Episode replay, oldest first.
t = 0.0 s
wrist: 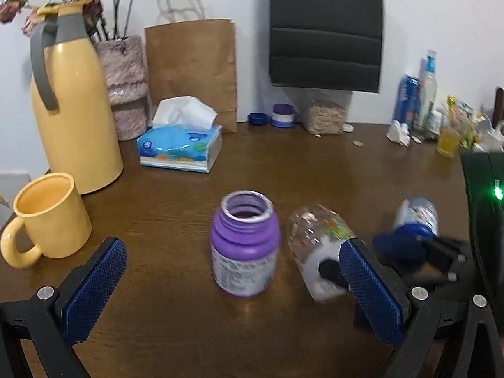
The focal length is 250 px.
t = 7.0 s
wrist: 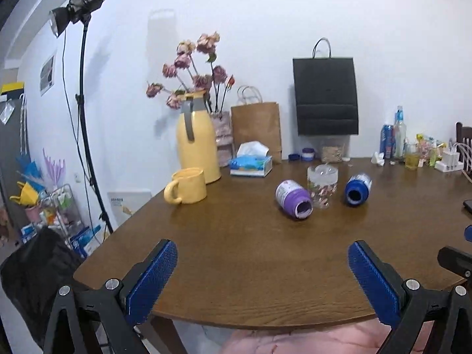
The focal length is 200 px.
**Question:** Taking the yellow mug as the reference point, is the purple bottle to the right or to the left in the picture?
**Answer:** Right.

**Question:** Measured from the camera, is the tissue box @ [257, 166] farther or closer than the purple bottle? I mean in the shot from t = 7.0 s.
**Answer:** Farther.

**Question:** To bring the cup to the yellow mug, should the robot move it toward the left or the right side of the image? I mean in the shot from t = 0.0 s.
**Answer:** Left.

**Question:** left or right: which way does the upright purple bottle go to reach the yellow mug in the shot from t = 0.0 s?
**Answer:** Left.

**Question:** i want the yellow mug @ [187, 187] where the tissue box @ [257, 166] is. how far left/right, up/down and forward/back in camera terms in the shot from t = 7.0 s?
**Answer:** 18.3 cm to the right, 6.8 cm up, 17.6 cm forward.

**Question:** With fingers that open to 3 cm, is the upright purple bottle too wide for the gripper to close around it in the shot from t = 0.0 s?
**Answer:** Yes.

